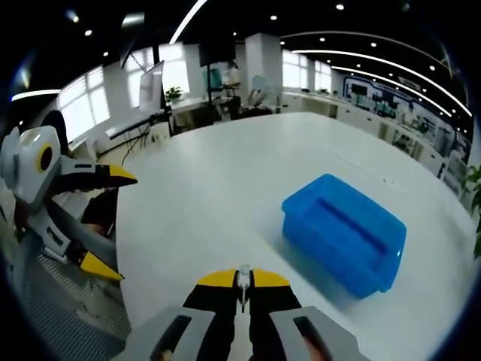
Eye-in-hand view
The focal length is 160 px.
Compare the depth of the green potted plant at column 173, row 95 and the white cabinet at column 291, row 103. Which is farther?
the white cabinet

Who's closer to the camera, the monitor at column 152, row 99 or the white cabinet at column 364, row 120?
the monitor

